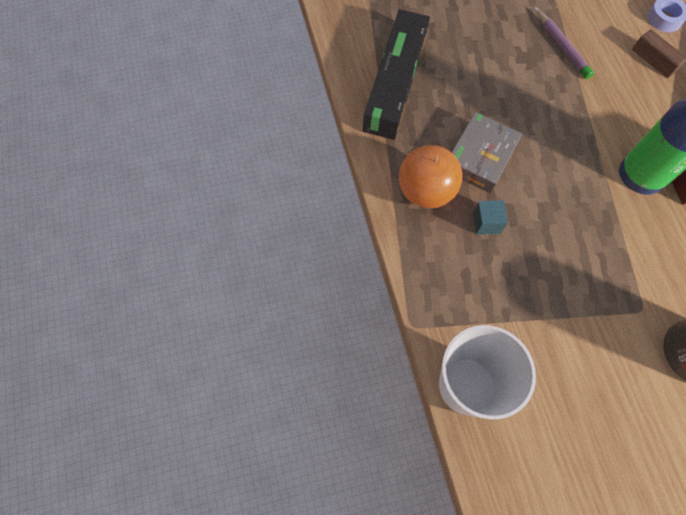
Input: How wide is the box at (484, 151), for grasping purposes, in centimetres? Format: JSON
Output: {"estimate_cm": 6.6}
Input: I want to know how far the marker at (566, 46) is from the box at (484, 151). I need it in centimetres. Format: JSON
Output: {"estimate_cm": 23.3}
